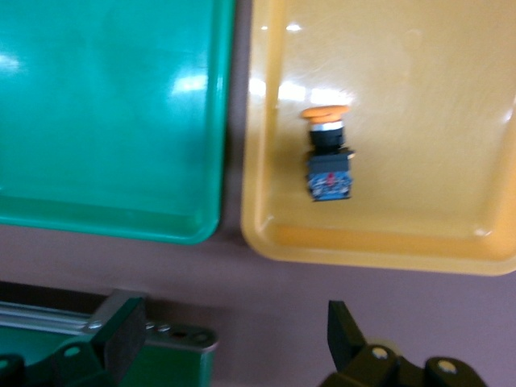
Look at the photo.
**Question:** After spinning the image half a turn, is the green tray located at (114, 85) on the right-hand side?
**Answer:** Yes

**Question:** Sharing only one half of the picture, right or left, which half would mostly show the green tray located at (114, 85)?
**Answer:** Left

